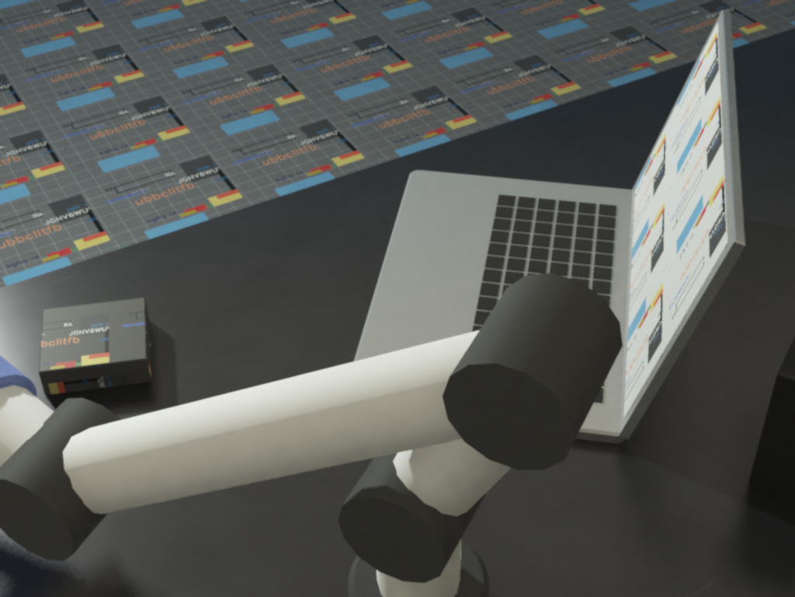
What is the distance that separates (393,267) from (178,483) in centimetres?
41.0

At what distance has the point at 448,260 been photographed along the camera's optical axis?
1.09m

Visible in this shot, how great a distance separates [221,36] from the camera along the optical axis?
286.3cm

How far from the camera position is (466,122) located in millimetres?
2567

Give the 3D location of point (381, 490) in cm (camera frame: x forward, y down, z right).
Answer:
(70.2, 11.0, -0.9)

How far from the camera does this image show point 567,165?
1.22 meters

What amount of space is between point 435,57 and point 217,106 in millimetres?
517

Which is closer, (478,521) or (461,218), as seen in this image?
(478,521)

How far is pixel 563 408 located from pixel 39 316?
0.61 meters

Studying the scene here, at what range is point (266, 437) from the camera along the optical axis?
2.225 feet

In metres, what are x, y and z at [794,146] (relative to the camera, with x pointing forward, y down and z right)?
(1.241, -0.155, 0.405)

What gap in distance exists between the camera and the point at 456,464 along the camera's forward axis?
665mm

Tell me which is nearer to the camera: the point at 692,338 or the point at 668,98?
the point at 692,338

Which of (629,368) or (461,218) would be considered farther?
(461,218)

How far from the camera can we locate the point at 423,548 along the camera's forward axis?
706 millimetres

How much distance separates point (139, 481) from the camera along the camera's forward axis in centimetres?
72.3

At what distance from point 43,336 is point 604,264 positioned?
1.584ft
